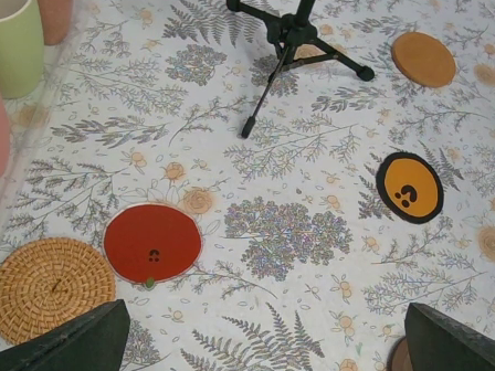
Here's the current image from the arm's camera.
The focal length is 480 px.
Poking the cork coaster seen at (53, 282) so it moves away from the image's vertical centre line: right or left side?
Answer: right
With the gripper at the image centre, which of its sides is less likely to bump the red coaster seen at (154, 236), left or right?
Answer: right
